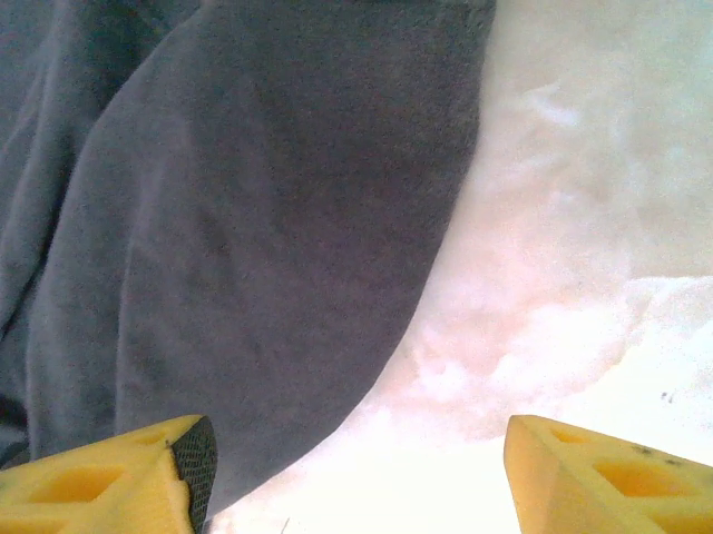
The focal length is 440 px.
Q: Estimate the true distance between the spot at (393, 425) and the spot at (157, 464). Answer in a sentence.
A: They're about 0.108 metres apart.
Q: Estimate the true distance between the spot at (106, 368) and the spot at (233, 512). Answer in a sentence.
A: They're about 0.084 metres apart.
Q: Estimate the true distance between the spot at (12, 266) and the spot at (410, 452). Answer in a sentence.
A: They're about 0.199 metres apart.
Q: depth check: the spot at (233, 512) beyond the spot at (426, 309)? Yes or no?
A: Yes.
Q: I'd like the distance from the camera to the spot at (157, 464). Tell me briefly.
A: Close to 0.070 metres.
Q: How far away does the spot at (106, 368) sit from the point where this was shot? Tell me briefly.
A: Close to 0.187 metres.
Q: What distance separates the spot at (12, 266) from the camera? Tell me briefly.
A: 0.204 metres.
